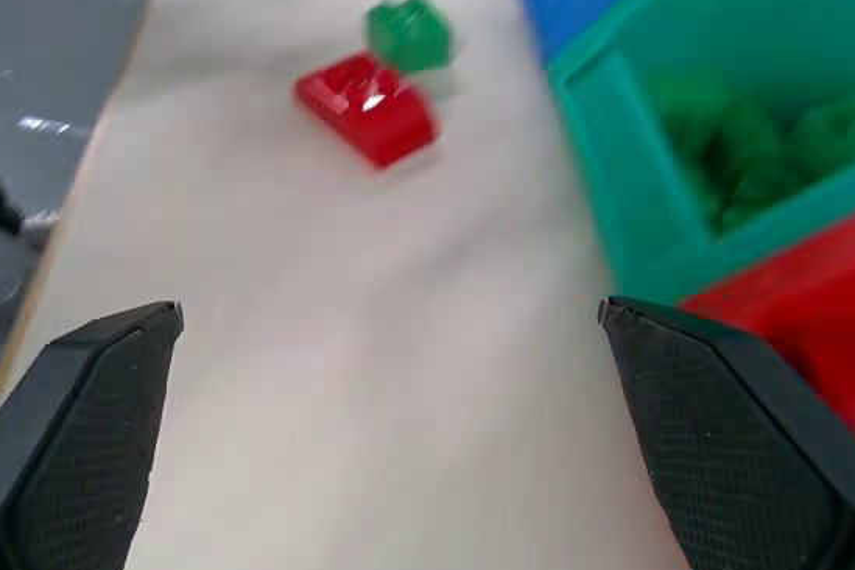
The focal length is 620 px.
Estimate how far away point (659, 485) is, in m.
0.084
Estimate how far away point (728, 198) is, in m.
0.213
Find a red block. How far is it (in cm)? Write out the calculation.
Pixel: (358, 97)
Opposite edges: (342, 137), (396, 74)
Apparent size = √((396 − 342)² + (137 − 74)²) = 83 px
Real size ≈ 3.6 cm
Distance from the camera = focal length × real size ÷ apparent size = 620 × 3.6 ÷ 83 = 26.9 cm
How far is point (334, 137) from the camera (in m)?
0.264
